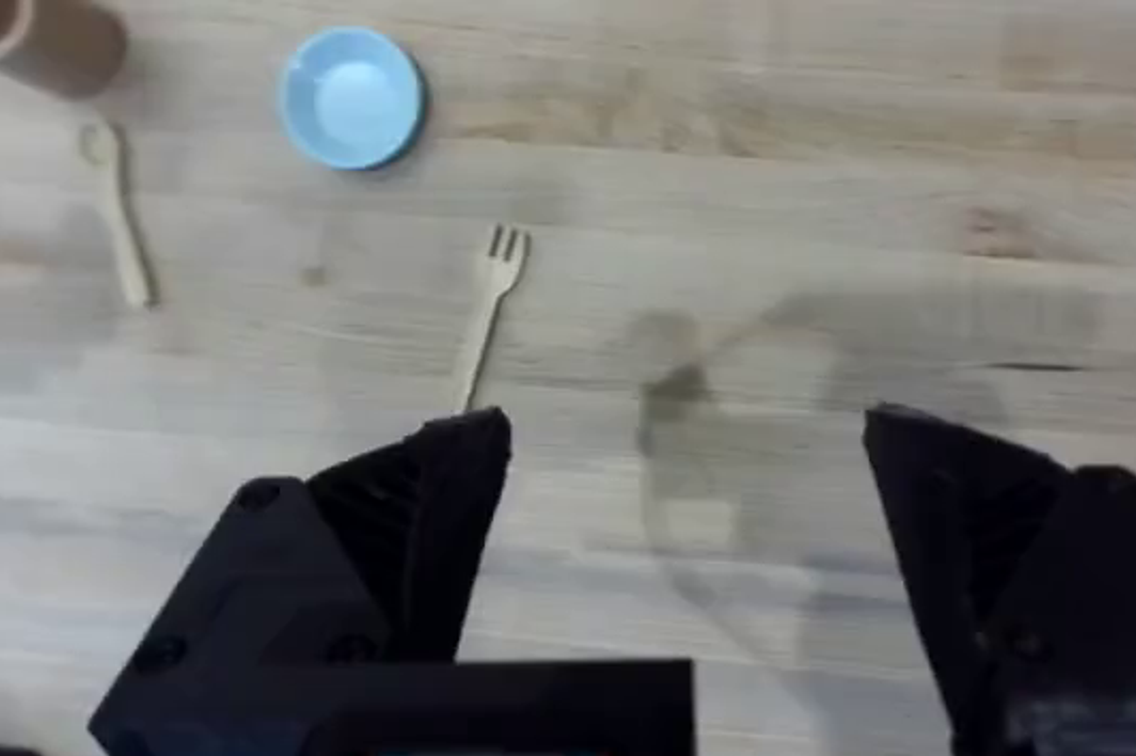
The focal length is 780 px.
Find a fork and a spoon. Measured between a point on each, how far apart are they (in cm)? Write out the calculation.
Fork: pixel (485, 310), depth ~ 44.0 cm
Spoon: pixel (114, 203), depth ~ 44.9 cm
Gap in the image plane ~ 22.5 cm
Depth gap = 44.9 - 44.0 = 0.9 cm
Total distance = sqrt(gap in the image plane**2 + depth gap**2) = sqrt(22.5**2 + 0.9**2) = 22.5 cm
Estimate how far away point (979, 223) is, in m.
0.425
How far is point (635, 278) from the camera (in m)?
0.436
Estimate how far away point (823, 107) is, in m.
0.428
